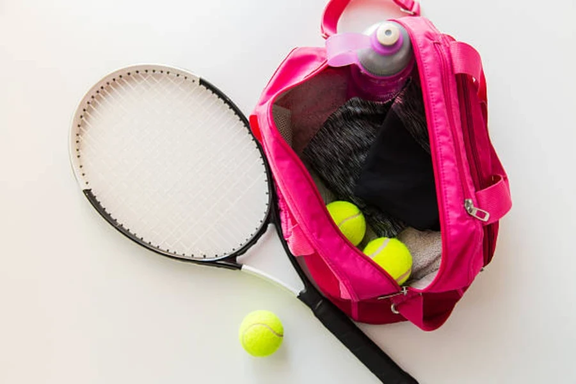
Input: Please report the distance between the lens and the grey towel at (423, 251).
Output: 98.1 centimeters or so.
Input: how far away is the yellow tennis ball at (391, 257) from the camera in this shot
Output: About 94.5 centimeters from the camera.
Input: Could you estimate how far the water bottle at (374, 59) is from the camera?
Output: Roughly 90.9 centimeters.
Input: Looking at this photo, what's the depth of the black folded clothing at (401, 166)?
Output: Depth: 97.3 centimeters.
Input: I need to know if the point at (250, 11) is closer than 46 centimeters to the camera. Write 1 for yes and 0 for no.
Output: 0
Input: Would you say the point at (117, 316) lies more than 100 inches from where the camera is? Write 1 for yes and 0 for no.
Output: 0
